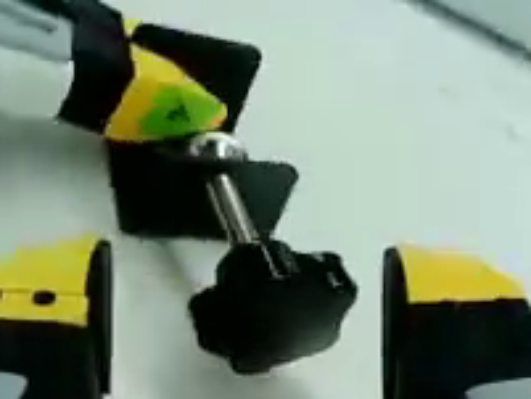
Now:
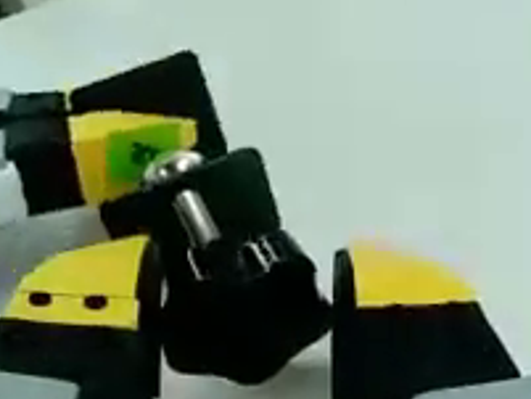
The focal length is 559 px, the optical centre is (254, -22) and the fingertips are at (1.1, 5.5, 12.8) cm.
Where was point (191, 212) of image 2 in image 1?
[228, 200]
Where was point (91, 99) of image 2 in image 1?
[159, 41]
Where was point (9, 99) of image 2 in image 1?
out of view
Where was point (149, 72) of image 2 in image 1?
[217, 47]
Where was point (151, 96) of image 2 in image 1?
[205, 68]
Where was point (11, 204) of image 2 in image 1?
[47, 104]
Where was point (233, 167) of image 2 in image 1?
[269, 174]
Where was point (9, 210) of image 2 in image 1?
[41, 107]
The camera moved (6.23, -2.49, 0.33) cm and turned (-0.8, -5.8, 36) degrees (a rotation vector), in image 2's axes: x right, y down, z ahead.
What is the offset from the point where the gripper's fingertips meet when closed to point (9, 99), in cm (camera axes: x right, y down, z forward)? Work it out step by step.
In image 1: out of view, so can't triangulate
Estimated depth ~ 19.4 cm
Right of the camera ~ -9.3 cm
Down from the camera ~ 4.6 cm
Offset = (right, down, depth) - fingertips = (-9.3, 4.6, 19.4) - (1.1, 5.5, 12.8) = (-10.4, -0.9, 6.6) cm
Would closing now pinch that exact spot? no
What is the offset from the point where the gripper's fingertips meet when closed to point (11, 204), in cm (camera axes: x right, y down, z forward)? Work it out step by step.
In image 1: (47, 104)
Lens distortion: too large to triangulate
Estimated depth ~ 14.9 cm
Right of the camera ~ -7.4 cm
Down from the camera ~ 6.9 cm
Offset = (right, down, depth) - fingertips = (-7.4, 6.9, 14.9) - (1.1, 5.5, 12.8) = (-8.5, 1.4, 2.1) cm
Would closing now pinch that exact spot? no
